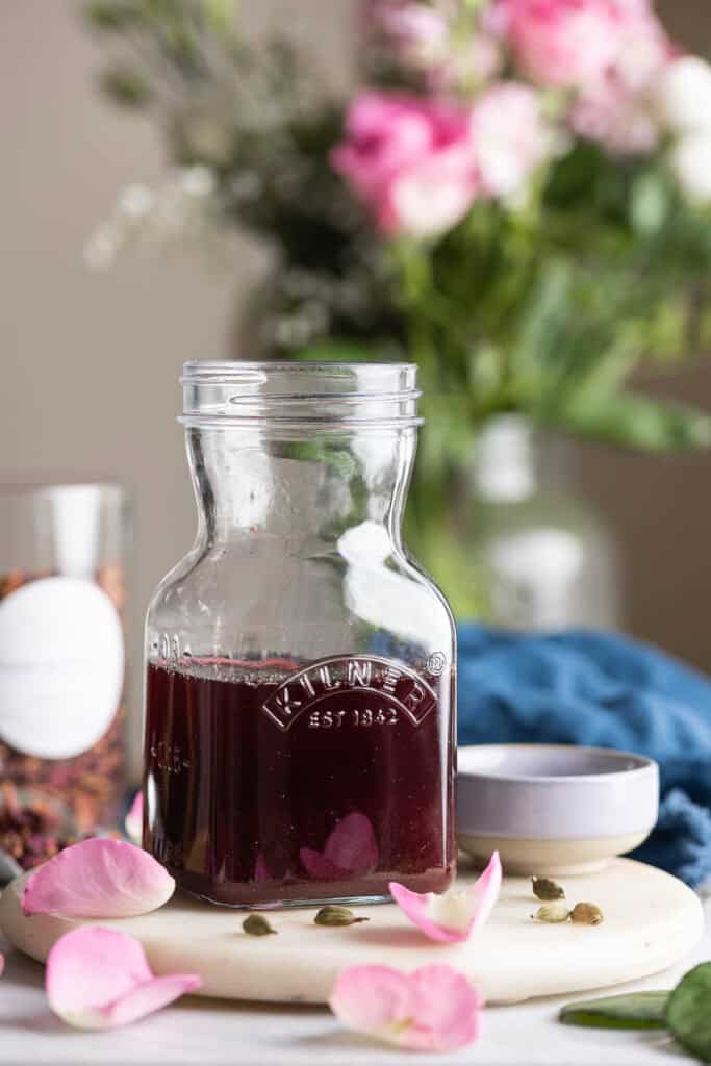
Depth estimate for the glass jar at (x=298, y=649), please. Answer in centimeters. Around 66.8 cm.
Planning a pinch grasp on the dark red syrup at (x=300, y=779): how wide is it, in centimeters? Around 8.5 cm, I'd say.
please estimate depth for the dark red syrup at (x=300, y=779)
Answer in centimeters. I'd estimate 65.9 cm.
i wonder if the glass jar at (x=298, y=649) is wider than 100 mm no
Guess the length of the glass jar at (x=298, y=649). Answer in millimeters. Somewhere around 149 mm.
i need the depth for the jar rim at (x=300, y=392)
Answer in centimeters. Roughly 67.8 cm from the viewpoint.
